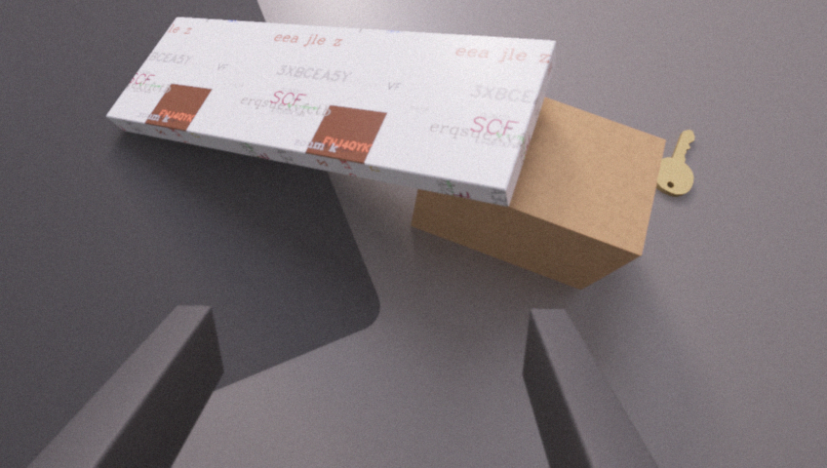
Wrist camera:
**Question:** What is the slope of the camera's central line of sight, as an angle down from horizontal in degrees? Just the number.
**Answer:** 70

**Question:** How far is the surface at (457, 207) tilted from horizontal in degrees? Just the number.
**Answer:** 90

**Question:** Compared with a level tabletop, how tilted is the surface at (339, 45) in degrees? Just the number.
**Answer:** 20

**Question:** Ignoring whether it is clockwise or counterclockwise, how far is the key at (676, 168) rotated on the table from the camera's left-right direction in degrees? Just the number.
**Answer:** 62

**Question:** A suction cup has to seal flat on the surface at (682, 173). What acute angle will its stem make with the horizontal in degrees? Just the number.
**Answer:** 90

